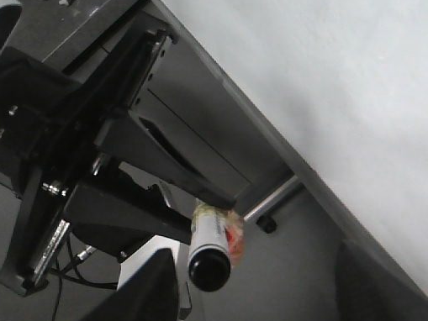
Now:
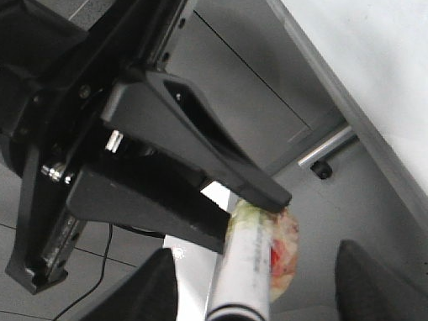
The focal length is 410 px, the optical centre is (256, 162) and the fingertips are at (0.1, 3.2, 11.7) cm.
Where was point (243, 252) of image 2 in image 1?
[207, 225]
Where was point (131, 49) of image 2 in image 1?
[111, 97]
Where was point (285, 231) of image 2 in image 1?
[234, 220]
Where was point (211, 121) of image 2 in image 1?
[174, 149]
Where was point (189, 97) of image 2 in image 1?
[156, 130]
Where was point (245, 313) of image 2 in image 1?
[216, 247]
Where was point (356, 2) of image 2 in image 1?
[278, 60]
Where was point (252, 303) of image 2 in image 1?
[220, 244]
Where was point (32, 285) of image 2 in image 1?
[22, 289]
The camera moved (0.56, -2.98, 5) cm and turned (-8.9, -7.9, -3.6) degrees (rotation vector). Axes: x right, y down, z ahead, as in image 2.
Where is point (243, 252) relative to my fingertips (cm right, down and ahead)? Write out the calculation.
In image 1: (207, 225)
Lens distortion: small
Corrected for the turn = (207, 225) rotated by (8.9, 7.9, 3.6) degrees = (262, 159)
Shift in y = 159 - 252 = -93 px
Pixels from centre = 159 - 162 = -3 px
Depth = (focal length · move down - pixels from centre · move ahead) / shift = (410 · (-2.98) - (-3) · 5) / (-93) = (-1221.8 - (-15)) / (-93) = -1206.8 / (-93) = 13.0 cm
Right of the camera = (x - centre x) · depth / focal length = (243 - 256) · 13.0 / 410 = -0.4 cm
Down from the camera = (y - centre y) · depth / focal length = (252 - 162) · 13.0 / 410 = 2.9 cm
Offset = (right, down, depth) - fingertips = (-0.4, 2.9, 13.0) - (0.1, 3.2, 11.7) = (-0.5, -0.3, 1.3) cm
Between the fingers? maybe
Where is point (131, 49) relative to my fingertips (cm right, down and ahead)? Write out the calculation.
In image 1: (111, 97)
Lens distortion: small
Corrected for the turn = (111, 97) rotated by (8.9, 7.9, 3.6) degrees = (174, 26)
Shift in x = 174 - 131 = 43 px
Pixels from centre = 174 - 256 = -82 px
Depth = (focal length · move right - pixels from centre · move ahead) / shift = (410 · 0.56 - (-82) · 5) / 43 = (229.6 - (-410)) / 43 = 639.6 / 43 = 14.9 cm
Right of the camera = (x - centre x) · depth / focal length = (131 - 256) · 14.9 / 410 = -4.5 cm
Down from the camera = (y - centre y) · depth / focal length = (49 - 162) · 14.9 / 410 = -4.1 cm
Offset = (right, down, depth) - fingertips = (-4.5, -4.1, 14.9) - (0.1, 3.2, 11.7) = (-4.6, -7.3, 3.2) cm
Between the fingers? no
